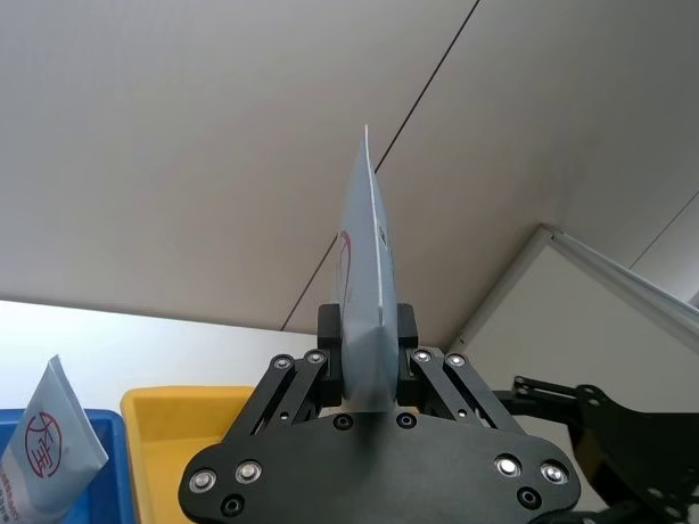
Input: Estimate the real-world distance between the surface at 72,39 and the surface at 500,19. Roughly is fine.
Output: They're about 22 in apart.
Input: From where this photo was taken, how far away is the surface at 671,129? Roughly is fine.
Output: 42 in from the camera.
Input: quick q: the surface at 274,223 farther from cam than the surface at 72,39?
Output: Yes
Input: Find the depth of the surface at 46,385. Roughly is fine.
Output: I'd estimate 11 in.
Input: If you stretched a string from the surface at 46,385 straight to the surface at 607,50, how long would it be? Roughly is fine.
Output: About 37 in.
